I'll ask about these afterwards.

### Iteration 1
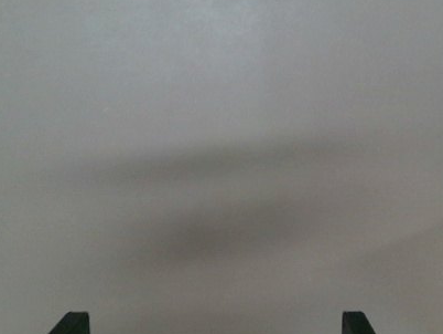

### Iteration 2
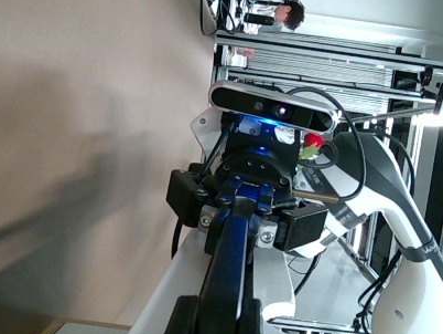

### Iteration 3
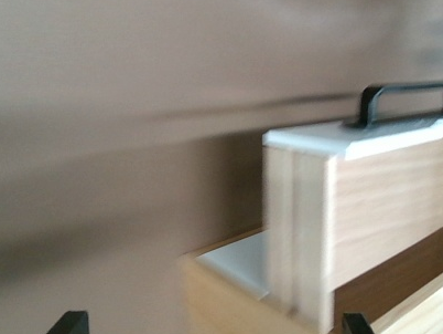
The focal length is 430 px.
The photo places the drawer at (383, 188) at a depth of 456 millimetres.
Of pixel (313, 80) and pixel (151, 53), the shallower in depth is pixel (151, 53).
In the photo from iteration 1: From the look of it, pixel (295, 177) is 489 millimetres from the camera.
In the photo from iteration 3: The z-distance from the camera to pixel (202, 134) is 426 millimetres.
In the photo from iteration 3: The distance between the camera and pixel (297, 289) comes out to 335 millimetres.
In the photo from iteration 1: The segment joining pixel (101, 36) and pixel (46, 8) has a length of 62 millimetres.
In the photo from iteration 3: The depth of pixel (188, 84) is 404 millimetres.
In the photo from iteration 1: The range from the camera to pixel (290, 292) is 521 millimetres.
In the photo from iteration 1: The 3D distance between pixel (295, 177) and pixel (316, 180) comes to 25 millimetres.
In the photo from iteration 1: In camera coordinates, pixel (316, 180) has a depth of 491 millimetres.
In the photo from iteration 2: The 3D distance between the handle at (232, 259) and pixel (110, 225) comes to 404 millimetres.
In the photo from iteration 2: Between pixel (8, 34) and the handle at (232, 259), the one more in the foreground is the handle at (232, 259).
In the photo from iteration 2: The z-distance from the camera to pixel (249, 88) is 340 millimetres.
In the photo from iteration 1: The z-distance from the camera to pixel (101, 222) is 495 millimetres.
